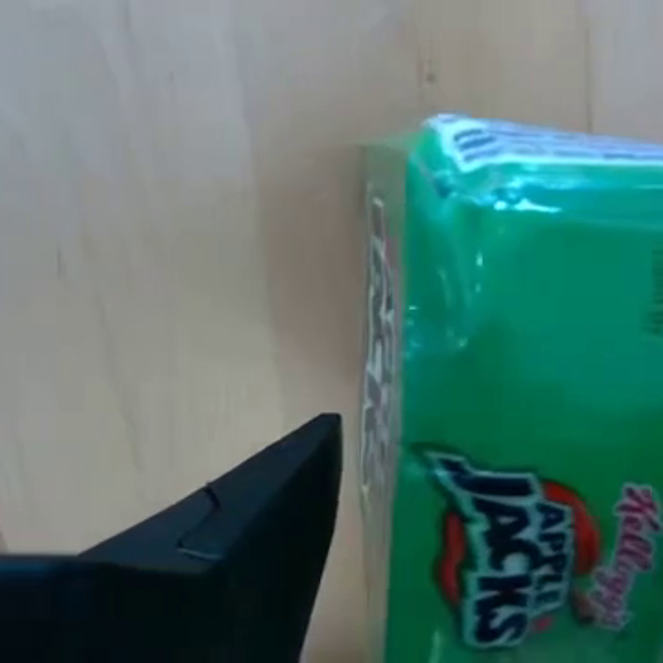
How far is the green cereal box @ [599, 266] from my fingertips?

I estimate 6.4 centimetres.

